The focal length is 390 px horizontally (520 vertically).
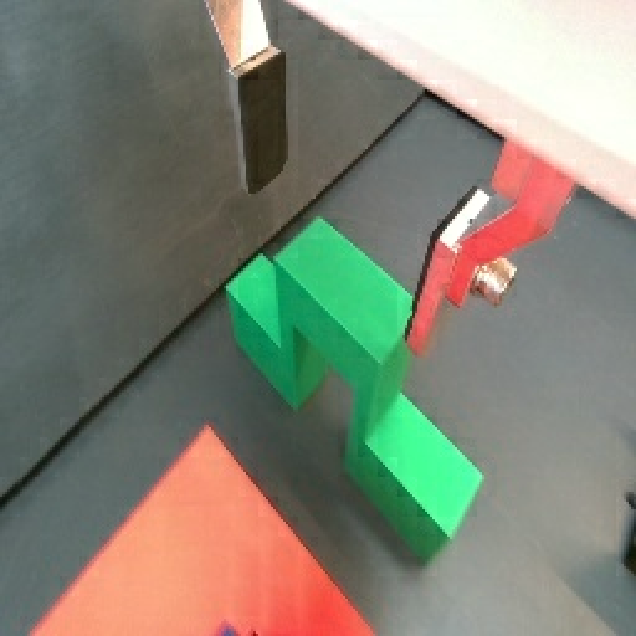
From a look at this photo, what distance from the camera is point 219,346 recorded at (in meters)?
0.28

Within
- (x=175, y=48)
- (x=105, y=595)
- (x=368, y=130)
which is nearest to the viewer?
(x=105, y=595)

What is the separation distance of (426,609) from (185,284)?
0.695 ft

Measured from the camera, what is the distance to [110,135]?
0.25 metres

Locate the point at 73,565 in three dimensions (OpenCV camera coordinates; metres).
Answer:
(-0.129, 0.100, 0.210)

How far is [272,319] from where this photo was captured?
0.755 feet

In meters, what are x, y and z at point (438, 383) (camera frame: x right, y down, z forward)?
(0.086, 0.032, 0.262)

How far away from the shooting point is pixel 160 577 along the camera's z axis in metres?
0.16

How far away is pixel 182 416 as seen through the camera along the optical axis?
0.822 ft

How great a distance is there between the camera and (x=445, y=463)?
7.50 inches

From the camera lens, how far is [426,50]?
6.7 cm

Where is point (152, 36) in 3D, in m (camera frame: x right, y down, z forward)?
(-0.106, -0.143, 0.258)

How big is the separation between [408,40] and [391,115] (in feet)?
1.13

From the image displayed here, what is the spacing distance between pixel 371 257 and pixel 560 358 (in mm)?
146

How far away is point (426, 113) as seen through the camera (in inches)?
16.24

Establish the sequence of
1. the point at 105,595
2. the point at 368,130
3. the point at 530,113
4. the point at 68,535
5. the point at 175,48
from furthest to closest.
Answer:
the point at 368,130, the point at 175,48, the point at 68,535, the point at 105,595, the point at 530,113

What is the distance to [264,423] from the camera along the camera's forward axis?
9.79 inches

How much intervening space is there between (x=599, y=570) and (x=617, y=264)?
194mm

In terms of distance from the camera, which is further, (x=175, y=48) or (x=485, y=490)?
(x=175, y=48)

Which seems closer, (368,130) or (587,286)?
(587,286)

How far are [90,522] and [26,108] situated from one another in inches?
7.16

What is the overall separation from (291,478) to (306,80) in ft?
0.80

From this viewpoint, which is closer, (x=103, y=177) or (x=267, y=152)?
(x=267, y=152)
